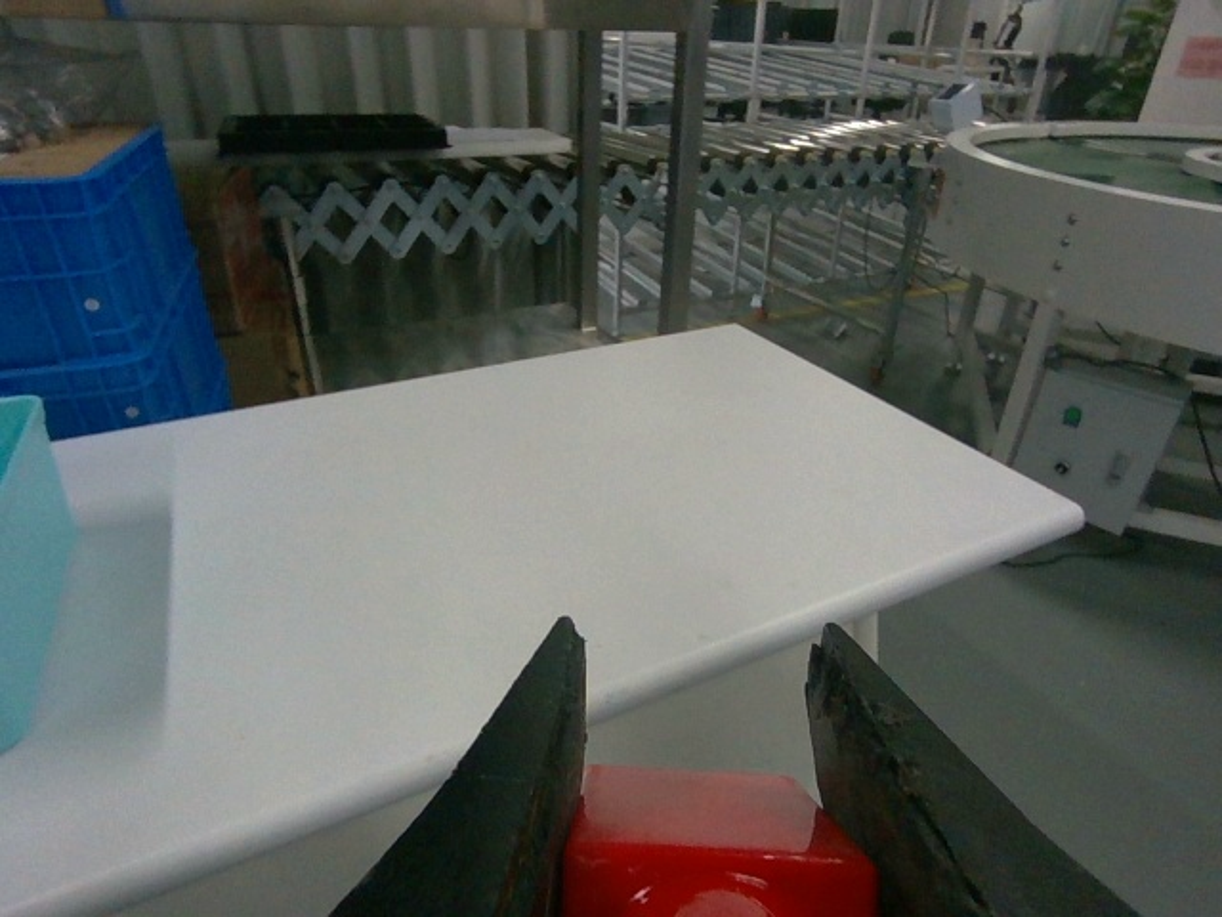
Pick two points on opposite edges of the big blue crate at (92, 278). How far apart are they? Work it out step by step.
Actual size ~ 15.6 cm
Edges: (77, 174), (103, 355)
Apparent size = sqrt((103 - 77)**2 + (355 - 174)**2) = 183 px
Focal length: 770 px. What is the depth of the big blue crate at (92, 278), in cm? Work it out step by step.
Depth = focal length * actual size / apparent size = 770 * 15.6 / 183 = 65.6 cm
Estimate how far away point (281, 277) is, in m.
1.368
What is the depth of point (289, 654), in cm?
45.5
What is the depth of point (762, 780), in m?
0.098
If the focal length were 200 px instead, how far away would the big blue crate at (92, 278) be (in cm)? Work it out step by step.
Depth = focal length * actual size / apparent size = 200 * 15.6 / 183 = 17.0 cm
